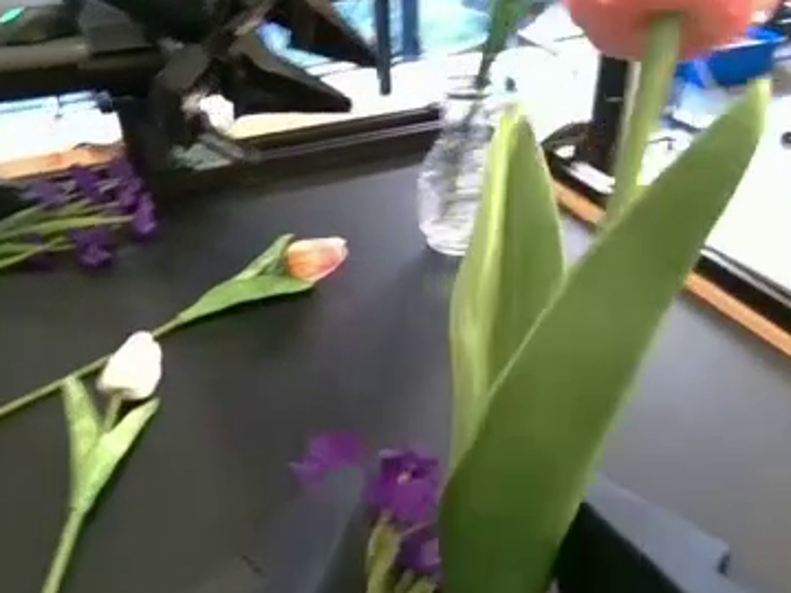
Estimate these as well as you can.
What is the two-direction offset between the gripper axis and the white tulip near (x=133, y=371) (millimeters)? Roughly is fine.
left 184 mm and down 103 mm
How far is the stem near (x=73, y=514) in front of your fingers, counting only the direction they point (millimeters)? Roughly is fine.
235 mm
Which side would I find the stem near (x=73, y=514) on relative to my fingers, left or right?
left
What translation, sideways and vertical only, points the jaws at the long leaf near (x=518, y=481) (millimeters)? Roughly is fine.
right 4 mm and up 10 mm
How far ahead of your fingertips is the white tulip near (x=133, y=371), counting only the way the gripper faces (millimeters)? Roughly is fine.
328 mm
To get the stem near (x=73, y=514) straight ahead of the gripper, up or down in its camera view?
down
